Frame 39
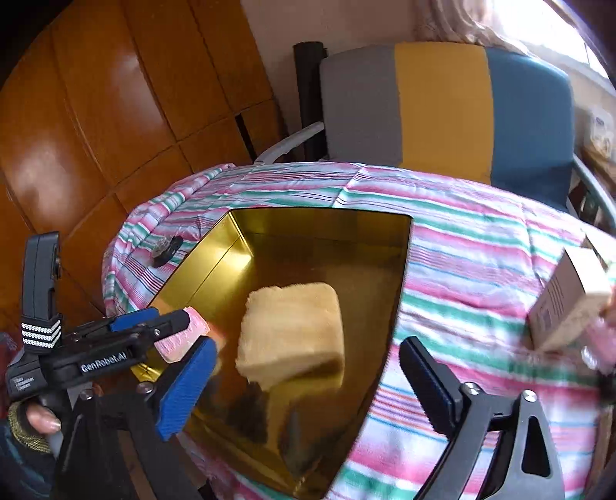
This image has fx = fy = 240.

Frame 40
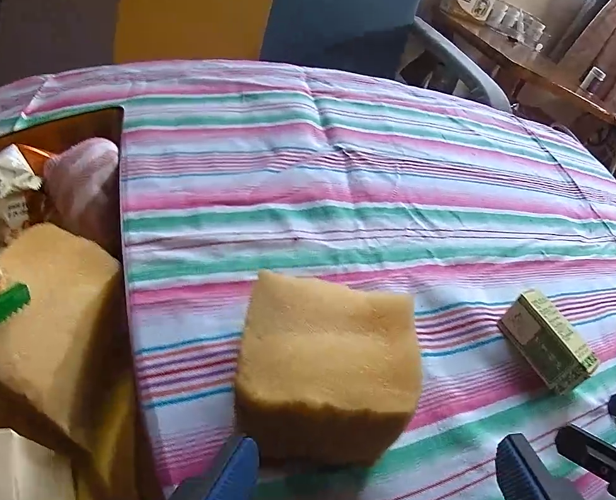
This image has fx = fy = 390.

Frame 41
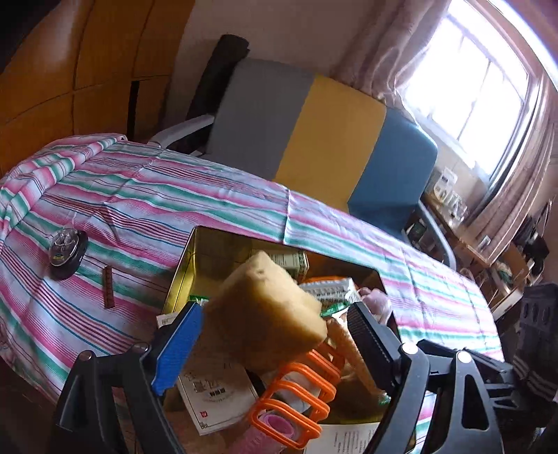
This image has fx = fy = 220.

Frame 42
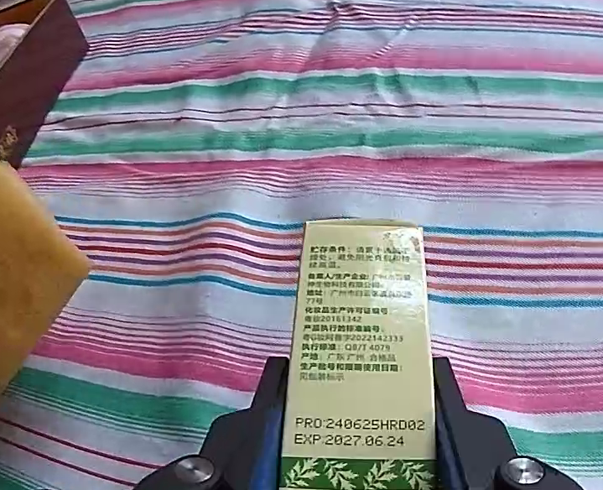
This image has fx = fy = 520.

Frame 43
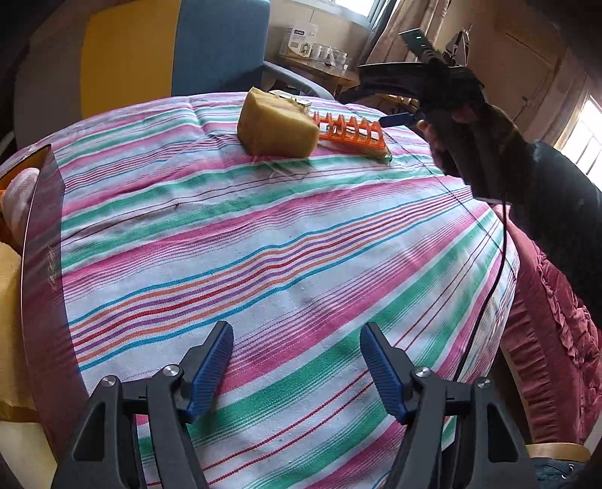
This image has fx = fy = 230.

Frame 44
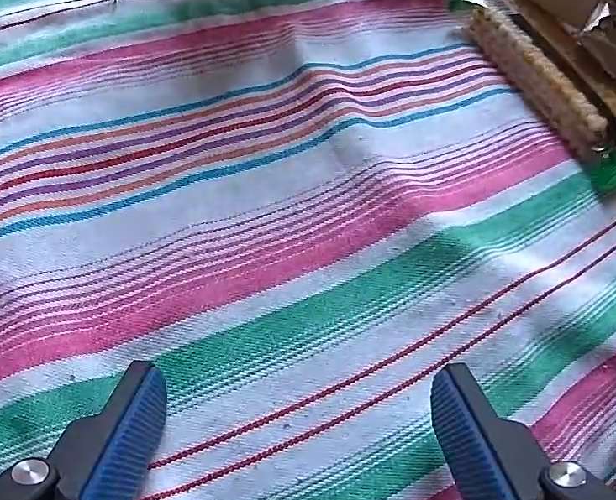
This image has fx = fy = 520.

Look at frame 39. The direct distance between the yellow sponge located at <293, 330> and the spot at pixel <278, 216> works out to 8 inches.
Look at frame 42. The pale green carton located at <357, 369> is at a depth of 4 inches.
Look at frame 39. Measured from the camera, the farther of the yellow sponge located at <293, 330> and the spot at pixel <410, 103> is the spot at pixel <410, 103>.
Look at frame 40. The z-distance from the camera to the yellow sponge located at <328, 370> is 6 inches.
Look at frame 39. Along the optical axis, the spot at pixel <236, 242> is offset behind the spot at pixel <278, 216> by 2 inches.
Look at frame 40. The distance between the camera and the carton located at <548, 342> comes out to 8 inches.
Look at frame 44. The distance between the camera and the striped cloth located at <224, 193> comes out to 6 inches.
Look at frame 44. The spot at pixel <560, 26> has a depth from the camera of 8 inches.
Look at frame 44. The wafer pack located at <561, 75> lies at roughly 8 inches from the camera.
